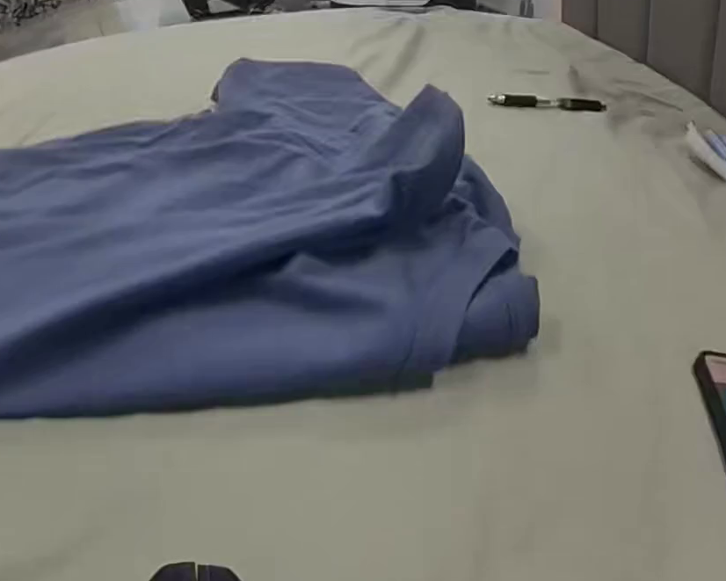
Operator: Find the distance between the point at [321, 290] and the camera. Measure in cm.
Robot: 23.1cm.
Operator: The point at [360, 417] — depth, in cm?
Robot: 19.8cm.
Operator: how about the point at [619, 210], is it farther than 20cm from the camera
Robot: Yes.
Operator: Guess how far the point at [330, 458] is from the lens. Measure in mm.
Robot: 182mm.
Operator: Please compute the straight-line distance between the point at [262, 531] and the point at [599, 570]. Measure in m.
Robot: 0.128m.
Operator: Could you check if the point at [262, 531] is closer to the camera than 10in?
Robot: Yes.
